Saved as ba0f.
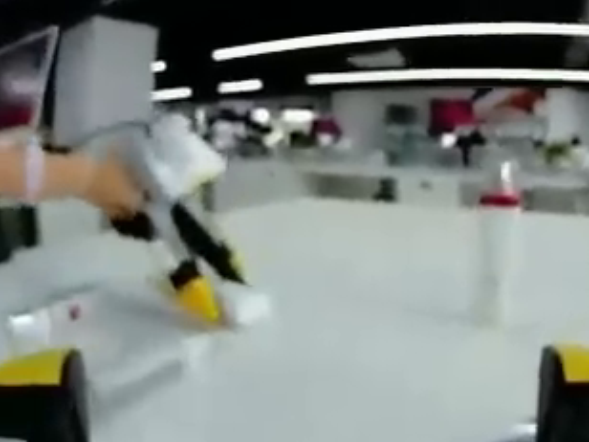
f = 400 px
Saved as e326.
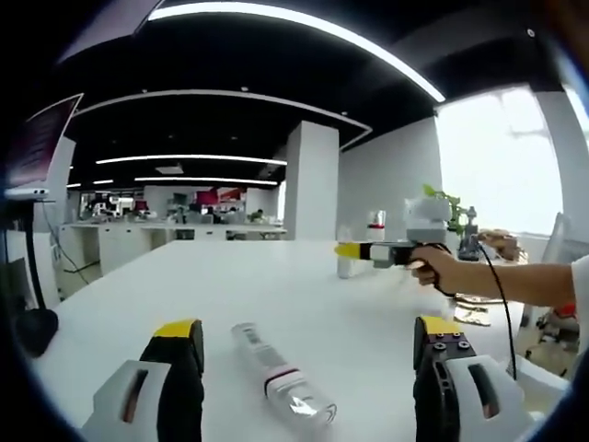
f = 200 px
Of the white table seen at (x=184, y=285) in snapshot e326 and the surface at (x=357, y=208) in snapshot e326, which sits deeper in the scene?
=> The surface at (x=357, y=208) in snapshot e326 is more distant.
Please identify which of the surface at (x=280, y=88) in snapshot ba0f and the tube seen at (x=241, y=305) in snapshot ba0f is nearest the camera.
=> The tube seen at (x=241, y=305) in snapshot ba0f, I think.
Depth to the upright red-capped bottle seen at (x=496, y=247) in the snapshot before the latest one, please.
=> Close to 14.0 inches.
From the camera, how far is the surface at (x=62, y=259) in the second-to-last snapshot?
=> Around 21.9 inches.
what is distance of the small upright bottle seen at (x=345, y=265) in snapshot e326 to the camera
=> Roughly 17.2 inches.
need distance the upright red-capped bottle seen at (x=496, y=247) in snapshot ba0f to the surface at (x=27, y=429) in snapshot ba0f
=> approx 15.1 inches
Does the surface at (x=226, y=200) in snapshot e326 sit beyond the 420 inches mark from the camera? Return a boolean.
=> false
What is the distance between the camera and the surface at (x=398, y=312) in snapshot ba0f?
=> Around 16.6 inches.
